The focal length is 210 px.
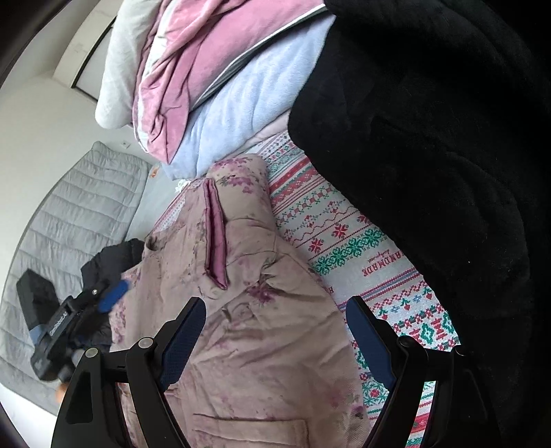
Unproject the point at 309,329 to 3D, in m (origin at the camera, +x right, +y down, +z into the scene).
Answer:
(0.026, 0.070, 0.156)

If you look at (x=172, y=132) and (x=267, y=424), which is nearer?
(x=267, y=424)

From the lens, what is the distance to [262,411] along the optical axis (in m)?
0.145

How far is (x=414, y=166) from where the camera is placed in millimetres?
113

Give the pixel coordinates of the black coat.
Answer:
(430, 138)

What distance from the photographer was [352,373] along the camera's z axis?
0.125 meters

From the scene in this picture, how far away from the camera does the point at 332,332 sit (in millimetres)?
148

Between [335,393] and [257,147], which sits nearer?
[335,393]

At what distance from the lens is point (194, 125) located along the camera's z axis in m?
0.380

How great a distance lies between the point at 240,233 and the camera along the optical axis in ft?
0.753

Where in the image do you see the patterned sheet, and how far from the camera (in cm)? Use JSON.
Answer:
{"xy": [344, 241], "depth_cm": 19.6}

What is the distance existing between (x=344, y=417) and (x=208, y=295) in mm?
195

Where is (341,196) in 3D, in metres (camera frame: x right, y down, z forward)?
(0.071, -0.048, 0.221)

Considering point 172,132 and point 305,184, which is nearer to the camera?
point 305,184

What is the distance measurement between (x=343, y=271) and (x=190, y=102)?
388 mm

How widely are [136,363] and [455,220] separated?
163mm

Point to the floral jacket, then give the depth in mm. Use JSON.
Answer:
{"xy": [241, 327], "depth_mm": 201}

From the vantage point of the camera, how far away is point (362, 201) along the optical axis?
0.171 m

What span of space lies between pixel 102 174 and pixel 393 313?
5.414ft

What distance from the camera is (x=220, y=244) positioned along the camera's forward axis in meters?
0.232
